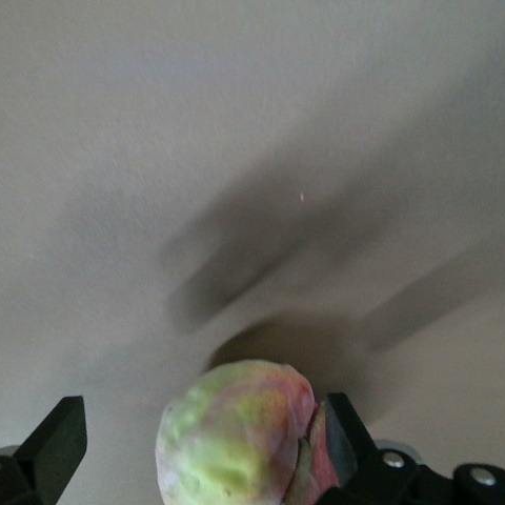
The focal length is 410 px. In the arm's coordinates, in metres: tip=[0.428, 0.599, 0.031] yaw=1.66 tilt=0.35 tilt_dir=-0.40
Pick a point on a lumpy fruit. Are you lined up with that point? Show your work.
Lumpy fruit: at (236, 436)
Spot straight below the gripper: (206, 402)
Error right in the image ≈ 0.016 m
Error up in the image ≈ 0.010 m, ignoring height (the point only appears below the landing spot because of the viewpoint)
Image right, in the arm's axes = (cos(yaw), sin(yaw)) = (cos(1.66), sin(1.66)) = (-0.089, 0.996)
Image up, in the arm's axes = (-sin(yaw), cos(yaw)) = (-0.996, -0.089)
Move = error right × image right + error up × image up = 0.016 × (-0.089, 0.996) + 0.010 × (-0.996, -0.089) = (-0.011, 0.015) m
Goal = tip + move = (0.428, 0.599) + (-0.011, 0.015) = (0.417, 0.614) m
Distance to move = √((-0.011)² + 0.015²) = 0.019 m
Lined up (within 0.02 m)? 0.019 < 0.02, so yes
